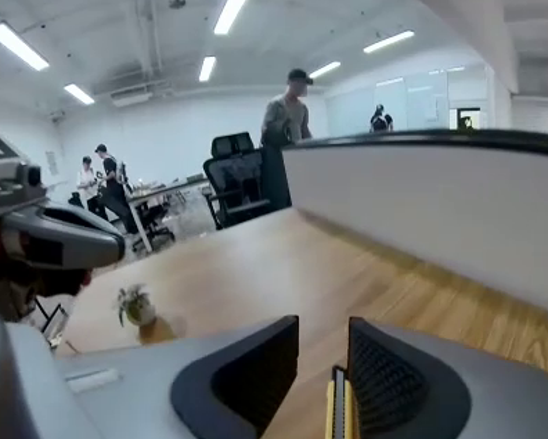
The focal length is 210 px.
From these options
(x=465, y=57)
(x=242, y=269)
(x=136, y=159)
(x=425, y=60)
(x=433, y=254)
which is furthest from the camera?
(x=136, y=159)

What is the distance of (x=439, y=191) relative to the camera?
0.315 metres

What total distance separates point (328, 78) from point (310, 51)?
1.072 metres

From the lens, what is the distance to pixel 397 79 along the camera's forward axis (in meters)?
3.973

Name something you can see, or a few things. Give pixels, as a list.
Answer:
- knife (331, 432)

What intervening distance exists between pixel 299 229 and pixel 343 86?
21.498ft

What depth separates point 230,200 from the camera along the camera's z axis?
1849 millimetres

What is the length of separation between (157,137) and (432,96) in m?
6.993

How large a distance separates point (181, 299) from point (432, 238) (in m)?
0.570

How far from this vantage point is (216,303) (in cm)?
43.1

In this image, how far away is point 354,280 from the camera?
392mm

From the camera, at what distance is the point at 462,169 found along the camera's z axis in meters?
0.262

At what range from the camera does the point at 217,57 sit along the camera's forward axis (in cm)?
495.6

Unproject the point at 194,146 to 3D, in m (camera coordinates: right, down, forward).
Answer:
(-2.333, -2.075, 5.951)

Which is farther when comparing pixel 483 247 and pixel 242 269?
pixel 242 269

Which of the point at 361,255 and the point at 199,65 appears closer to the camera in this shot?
the point at 361,255

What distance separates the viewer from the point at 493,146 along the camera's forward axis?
0.205 meters

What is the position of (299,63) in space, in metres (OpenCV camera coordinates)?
(0.572, -4.913, 5.729)
